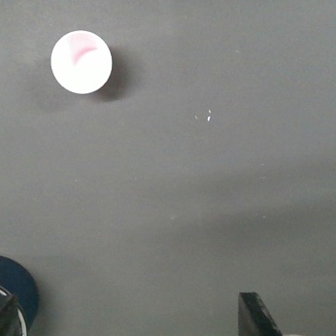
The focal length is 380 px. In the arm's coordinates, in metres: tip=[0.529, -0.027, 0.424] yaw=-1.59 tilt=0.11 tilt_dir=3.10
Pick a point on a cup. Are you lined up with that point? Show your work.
Cup: at (80, 63)
Where the gripper would land: (147, 162)
Offset right in the picture ≈ -0.086 m
Offset up in the picture ≈ 0.146 m
Picture right, in the arm's axes = (cos(yaw), sin(yaw)) = (cos(-1.59), sin(-1.59)) = (-0.019, -1.000)
Picture up, in the arm's axes = (-sin(yaw), cos(yaw)) = (1.000, -0.019)
Move = offset right · picture right + offset up · picture up = -0.086 · (-0.019, -1.000) + 0.146 · (1.000, -0.019) = (0.148, 0.083) m
New position = tip + move = (0.529, -0.027) + (0.148, 0.083) = (0.677, 0.056) m
Distance to move = √(0.148² + 0.083²) = 0.170 m
Lined up (within 0.02 m)? 0.170 ≥ 0.02, so no
